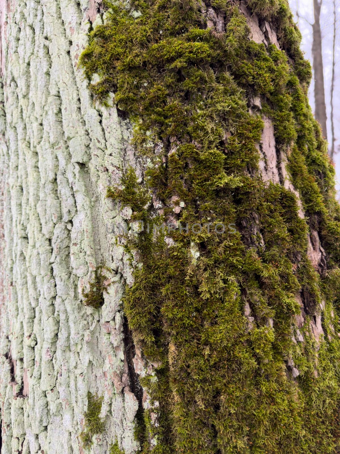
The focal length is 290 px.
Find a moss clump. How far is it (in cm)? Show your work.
Location: (92, 420)
Edge pixels: (88, 447), (96, 394)
Size in the image = √((96 − 88)² + (447 − 394)²) = 54 px
Real size ≈ 7.0 cm
Depth = focal length × real size / size in the image = 290 × 7.0 / 54 = 37.6 cm
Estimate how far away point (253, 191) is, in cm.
37.7
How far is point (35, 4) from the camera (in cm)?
46.0
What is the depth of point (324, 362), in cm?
38.7
